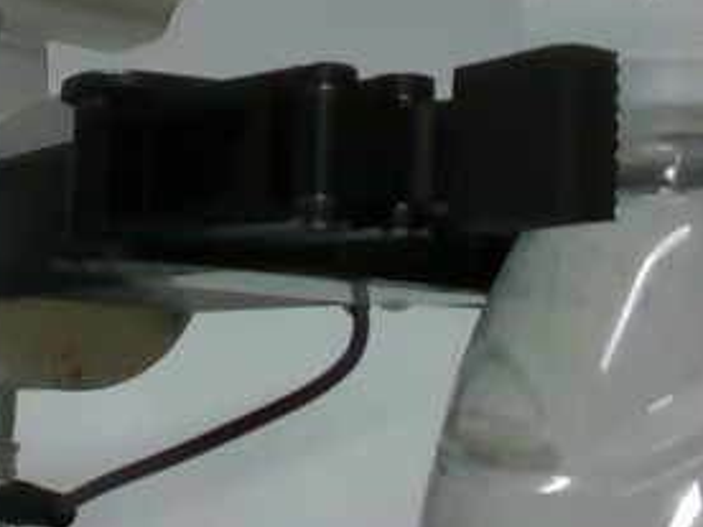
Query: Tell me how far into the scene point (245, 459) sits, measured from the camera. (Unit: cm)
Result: approximately 61.7 cm
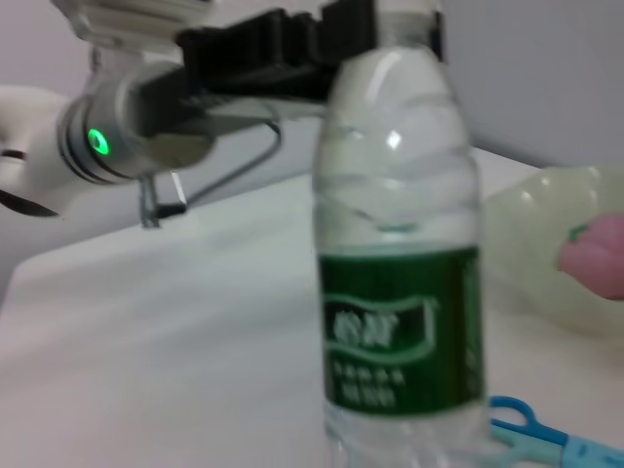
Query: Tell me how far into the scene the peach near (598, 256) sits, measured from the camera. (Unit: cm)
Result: approximately 40.2 cm
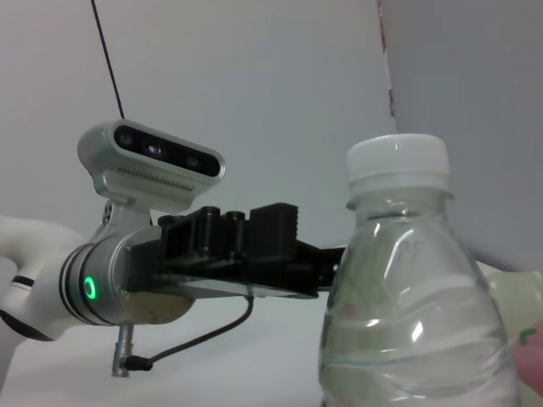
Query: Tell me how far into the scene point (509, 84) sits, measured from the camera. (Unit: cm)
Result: approximately 59.9 cm
